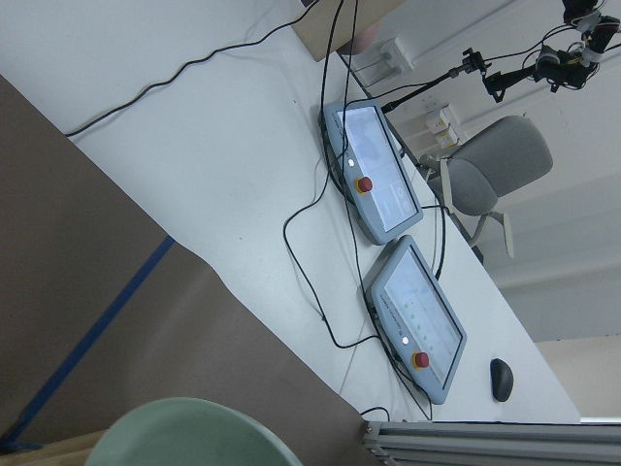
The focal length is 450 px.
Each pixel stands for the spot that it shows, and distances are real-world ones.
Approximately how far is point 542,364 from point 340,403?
1.136 meters

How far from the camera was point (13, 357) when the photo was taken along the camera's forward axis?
34.3 cm

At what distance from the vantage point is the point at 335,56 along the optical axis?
3.244 feet

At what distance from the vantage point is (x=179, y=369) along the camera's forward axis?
1.432ft

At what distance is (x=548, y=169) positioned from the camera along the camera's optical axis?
69.08 inches

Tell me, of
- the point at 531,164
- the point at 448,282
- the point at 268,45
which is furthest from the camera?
the point at 531,164

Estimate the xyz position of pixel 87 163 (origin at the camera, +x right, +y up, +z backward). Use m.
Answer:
(-0.209, 0.068, -0.423)

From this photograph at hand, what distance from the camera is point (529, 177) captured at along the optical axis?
1.794m

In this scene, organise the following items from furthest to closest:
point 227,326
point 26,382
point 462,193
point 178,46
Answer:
point 462,193 → point 178,46 → point 227,326 → point 26,382

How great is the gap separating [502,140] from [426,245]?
796 millimetres

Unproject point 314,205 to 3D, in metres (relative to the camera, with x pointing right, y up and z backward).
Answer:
(0.007, 0.055, -0.815)

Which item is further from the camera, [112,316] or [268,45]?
[268,45]

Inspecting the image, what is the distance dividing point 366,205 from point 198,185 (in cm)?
35.7

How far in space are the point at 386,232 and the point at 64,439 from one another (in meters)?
0.671

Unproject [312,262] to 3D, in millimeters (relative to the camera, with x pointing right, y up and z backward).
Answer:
(3, -46, -772)

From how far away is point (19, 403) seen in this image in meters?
0.338

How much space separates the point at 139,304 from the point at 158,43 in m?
0.409

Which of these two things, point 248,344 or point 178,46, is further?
point 178,46

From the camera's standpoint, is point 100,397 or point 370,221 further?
point 370,221

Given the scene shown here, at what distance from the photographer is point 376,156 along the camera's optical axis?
3.148ft

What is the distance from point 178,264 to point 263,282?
23.1cm

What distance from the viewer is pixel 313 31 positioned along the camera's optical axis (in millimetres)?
885

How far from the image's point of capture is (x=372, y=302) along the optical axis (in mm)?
850
